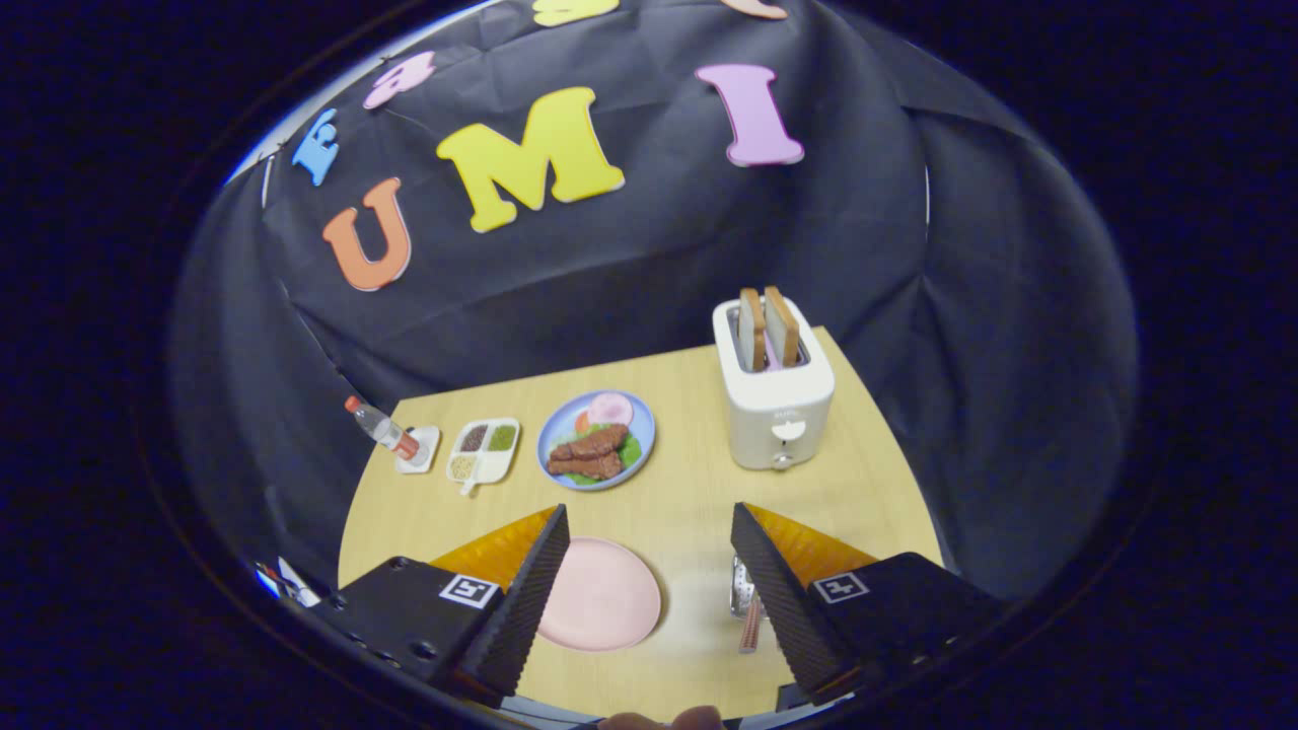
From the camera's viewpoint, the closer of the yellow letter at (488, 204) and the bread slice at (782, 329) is the bread slice.
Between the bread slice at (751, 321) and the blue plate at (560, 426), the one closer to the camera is the bread slice.
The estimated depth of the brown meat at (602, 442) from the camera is 47 centimeters.
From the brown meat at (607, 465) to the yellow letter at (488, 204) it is 62 centimeters.
